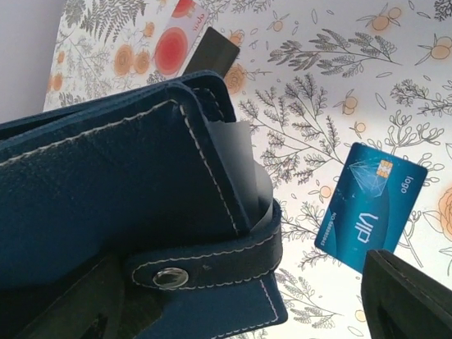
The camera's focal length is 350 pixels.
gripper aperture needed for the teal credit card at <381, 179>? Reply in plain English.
Side to side, the width of the teal credit card at <381, 179> is about 5.2 cm.
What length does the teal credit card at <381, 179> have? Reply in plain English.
Based on the photo, the length of the teal credit card at <381, 179> is estimated at 8.4 cm.
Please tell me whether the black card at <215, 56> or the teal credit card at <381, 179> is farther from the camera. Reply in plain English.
In this photo, of the black card at <215, 56> and the teal credit card at <381, 179>, the more distant one is the black card.
